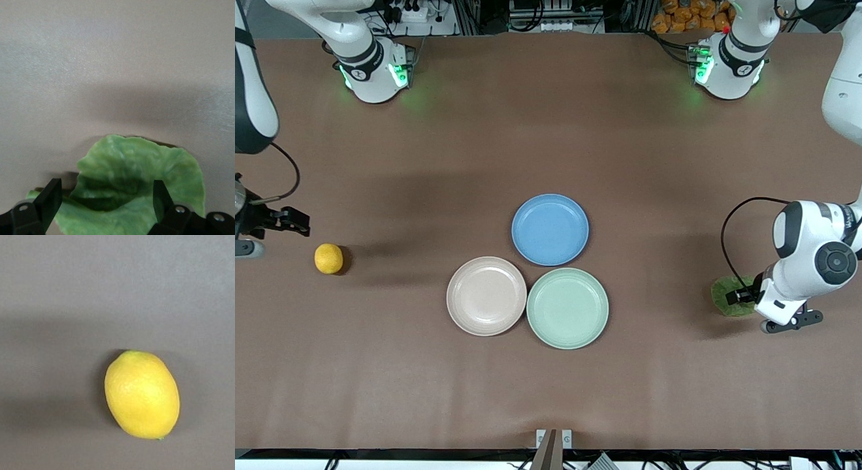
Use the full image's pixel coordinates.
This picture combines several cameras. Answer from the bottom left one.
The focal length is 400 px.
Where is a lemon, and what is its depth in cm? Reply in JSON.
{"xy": [141, 395], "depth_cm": 33.5}
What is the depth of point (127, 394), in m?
0.338
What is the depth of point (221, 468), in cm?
39.9
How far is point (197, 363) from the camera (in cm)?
38.5
